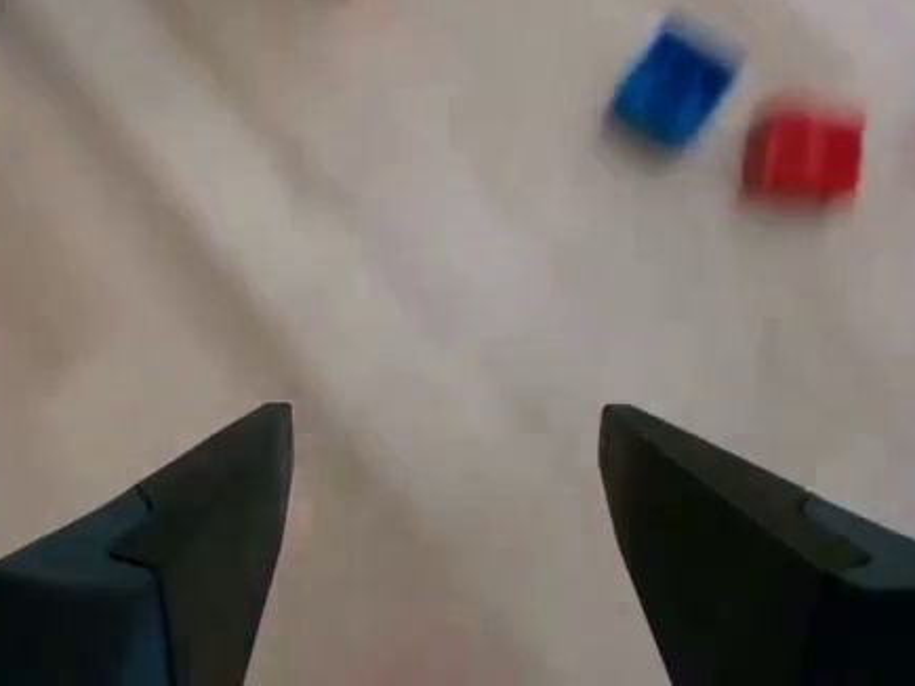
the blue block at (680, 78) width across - 3.1 centimetres
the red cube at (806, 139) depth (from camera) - 23.2 centimetres
